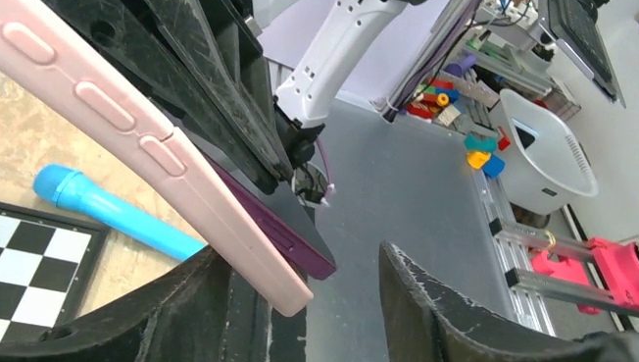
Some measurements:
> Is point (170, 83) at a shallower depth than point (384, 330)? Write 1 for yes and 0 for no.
1
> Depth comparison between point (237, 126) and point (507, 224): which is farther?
Point (507, 224).
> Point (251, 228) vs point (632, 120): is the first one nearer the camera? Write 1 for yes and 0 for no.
1
